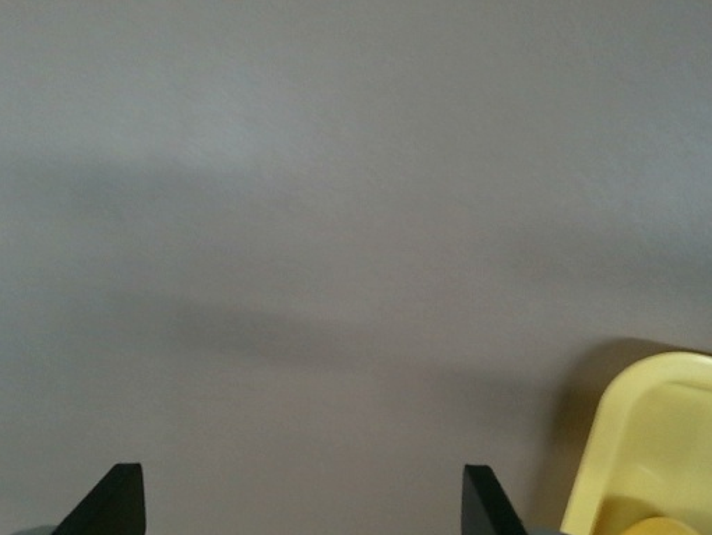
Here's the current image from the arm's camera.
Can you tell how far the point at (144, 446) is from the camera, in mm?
about 360 mm
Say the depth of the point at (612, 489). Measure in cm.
about 29.5 cm
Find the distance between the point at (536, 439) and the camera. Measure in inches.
about 11.9 in
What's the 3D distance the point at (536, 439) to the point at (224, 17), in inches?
about 11.7 in
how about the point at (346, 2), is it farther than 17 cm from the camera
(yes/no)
yes
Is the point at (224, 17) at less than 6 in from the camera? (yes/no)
no
